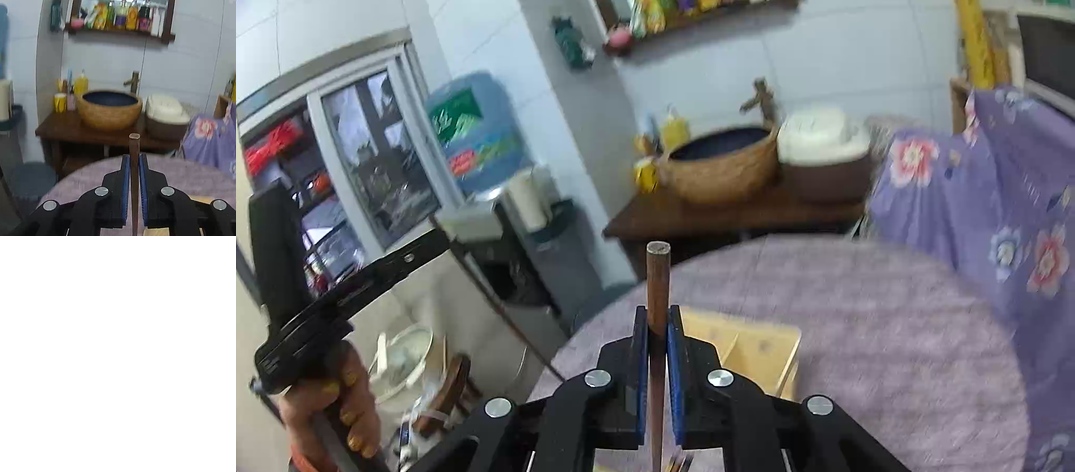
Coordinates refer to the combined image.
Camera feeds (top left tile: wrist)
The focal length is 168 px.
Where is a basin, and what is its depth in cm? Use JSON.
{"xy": [112, 108], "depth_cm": 81.2}
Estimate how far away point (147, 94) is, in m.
1.255
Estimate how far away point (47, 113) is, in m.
0.950
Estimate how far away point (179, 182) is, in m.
0.581
